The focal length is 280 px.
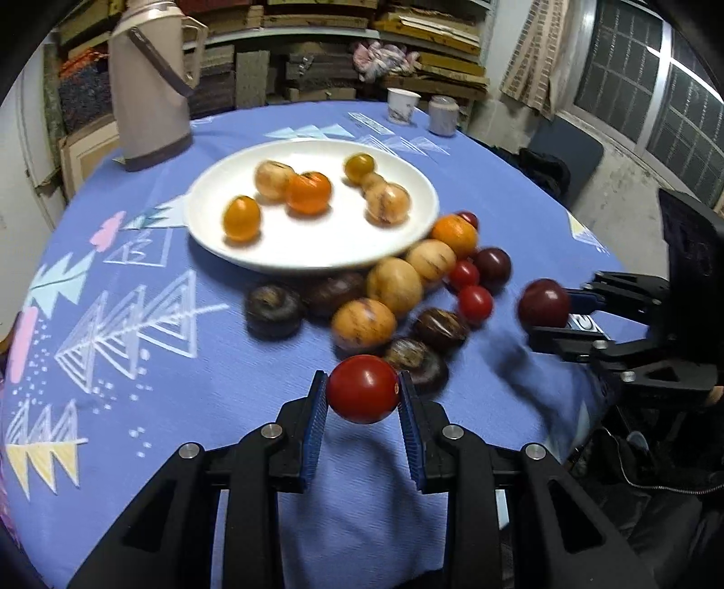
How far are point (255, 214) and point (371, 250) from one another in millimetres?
105

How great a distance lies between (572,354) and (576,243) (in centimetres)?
32.0

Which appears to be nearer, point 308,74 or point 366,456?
point 366,456

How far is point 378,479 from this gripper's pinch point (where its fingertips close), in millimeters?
60

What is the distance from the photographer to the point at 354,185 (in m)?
0.306

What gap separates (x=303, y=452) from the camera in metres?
0.071

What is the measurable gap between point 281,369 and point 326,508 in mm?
90

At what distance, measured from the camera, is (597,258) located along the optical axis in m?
0.318

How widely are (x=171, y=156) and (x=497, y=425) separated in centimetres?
61.0

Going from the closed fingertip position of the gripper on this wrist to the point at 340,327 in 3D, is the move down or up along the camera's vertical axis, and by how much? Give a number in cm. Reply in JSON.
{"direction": "up", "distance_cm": 2.3}

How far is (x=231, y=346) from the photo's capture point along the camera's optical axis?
0.175 metres

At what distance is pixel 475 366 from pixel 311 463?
149mm

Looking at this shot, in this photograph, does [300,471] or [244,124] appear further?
[244,124]

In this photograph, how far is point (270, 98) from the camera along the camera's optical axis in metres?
1.182

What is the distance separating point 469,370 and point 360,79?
153.6 cm

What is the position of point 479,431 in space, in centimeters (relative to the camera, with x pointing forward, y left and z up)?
(15.6, -7.5, -7.9)

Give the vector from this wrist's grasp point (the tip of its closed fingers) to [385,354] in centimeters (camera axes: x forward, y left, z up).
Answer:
(4.1, -1.4, 0.6)

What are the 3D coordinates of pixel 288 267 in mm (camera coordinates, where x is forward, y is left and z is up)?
(178, 49, 27)

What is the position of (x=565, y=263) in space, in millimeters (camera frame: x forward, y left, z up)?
(291, -266, 59)

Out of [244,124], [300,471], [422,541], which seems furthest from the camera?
[244,124]

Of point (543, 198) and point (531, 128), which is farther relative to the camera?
point (531, 128)

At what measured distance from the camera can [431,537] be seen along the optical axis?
0.369ft

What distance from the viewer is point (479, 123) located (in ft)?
4.861

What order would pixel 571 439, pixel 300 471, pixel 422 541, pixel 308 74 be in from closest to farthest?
pixel 300 471 < pixel 422 541 < pixel 571 439 < pixel 308 74

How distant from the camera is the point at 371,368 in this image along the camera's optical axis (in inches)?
4.24

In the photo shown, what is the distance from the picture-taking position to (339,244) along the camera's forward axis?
0.789 feet

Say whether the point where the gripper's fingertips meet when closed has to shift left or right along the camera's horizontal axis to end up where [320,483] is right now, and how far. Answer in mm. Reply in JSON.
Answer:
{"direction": "left", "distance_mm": 23}
